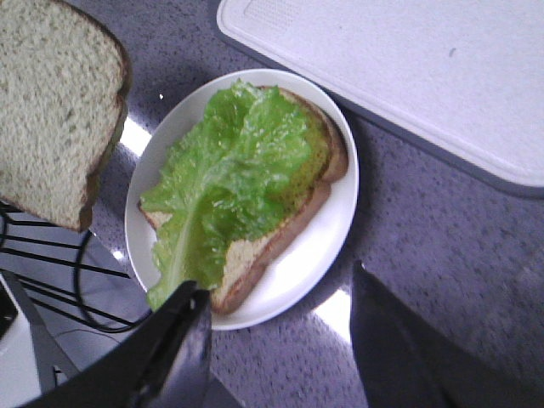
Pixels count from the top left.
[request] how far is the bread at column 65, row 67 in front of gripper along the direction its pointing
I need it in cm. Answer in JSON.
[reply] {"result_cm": 17.6}
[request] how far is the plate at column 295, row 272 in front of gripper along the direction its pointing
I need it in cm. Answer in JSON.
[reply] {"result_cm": 13.0}
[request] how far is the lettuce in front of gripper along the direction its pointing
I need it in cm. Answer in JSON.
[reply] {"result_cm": 14.4}
